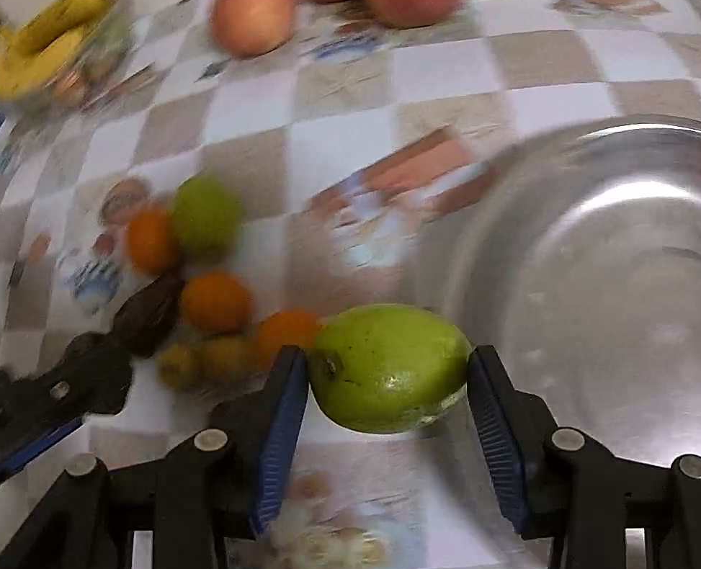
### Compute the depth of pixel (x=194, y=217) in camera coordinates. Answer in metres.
0.223

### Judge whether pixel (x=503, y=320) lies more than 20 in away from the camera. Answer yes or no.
no

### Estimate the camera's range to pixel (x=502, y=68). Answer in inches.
9.4

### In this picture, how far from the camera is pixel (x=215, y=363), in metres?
0.204

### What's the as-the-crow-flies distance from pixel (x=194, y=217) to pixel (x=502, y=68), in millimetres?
202

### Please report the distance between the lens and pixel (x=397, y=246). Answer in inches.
8.7

